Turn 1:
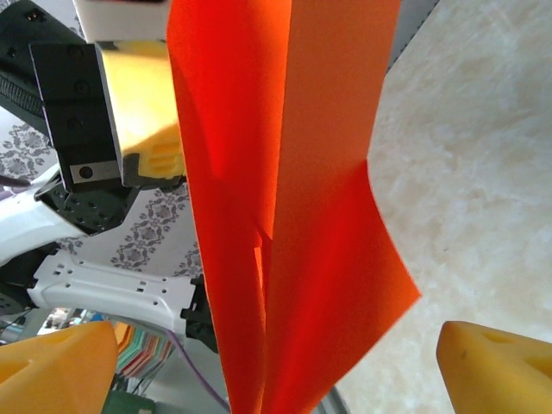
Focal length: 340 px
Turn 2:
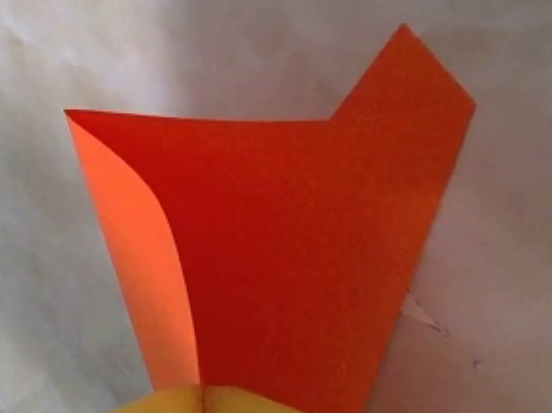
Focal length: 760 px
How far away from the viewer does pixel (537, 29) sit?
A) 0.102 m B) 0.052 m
A) 0.102 m
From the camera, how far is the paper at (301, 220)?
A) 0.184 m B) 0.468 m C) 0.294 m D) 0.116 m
D) 0.116 m
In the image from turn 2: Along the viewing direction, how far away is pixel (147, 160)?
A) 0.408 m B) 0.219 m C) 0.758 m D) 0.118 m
D) 0.118 m
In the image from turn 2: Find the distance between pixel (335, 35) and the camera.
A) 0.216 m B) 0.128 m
B) 0.128 m
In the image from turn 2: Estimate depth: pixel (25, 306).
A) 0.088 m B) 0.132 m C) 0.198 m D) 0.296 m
D) 0.296 m
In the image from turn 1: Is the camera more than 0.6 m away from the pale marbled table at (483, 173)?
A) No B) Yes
A) No
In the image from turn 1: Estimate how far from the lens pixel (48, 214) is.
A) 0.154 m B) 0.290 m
B) 0.290 m
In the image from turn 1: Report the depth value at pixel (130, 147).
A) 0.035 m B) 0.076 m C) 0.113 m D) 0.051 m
C) 0.113 m
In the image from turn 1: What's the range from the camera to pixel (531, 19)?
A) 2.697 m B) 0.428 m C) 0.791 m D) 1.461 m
B) 0.428 m
